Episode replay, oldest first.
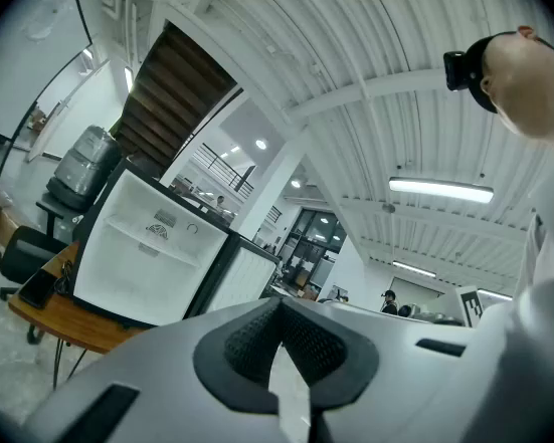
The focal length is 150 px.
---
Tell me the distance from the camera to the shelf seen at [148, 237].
Approximately 0.48 m.

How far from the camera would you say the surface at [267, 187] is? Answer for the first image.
Approximately 1.64 m.

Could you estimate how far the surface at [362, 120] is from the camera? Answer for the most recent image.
Approximately 1.40 m.

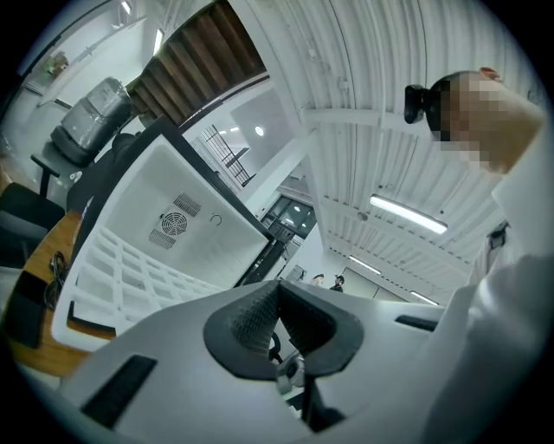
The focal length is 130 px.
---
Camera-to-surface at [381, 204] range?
Approximately 1.54 m.

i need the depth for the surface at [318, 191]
Approximately 2.60 m.

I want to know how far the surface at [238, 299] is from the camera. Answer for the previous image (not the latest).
Approximately 0.61 m.

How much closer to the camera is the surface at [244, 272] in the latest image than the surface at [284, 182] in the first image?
1.39 m.

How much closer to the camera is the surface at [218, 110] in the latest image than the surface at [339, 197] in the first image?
1.75 m.

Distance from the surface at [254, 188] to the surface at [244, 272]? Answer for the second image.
Approximately 1.18 m.

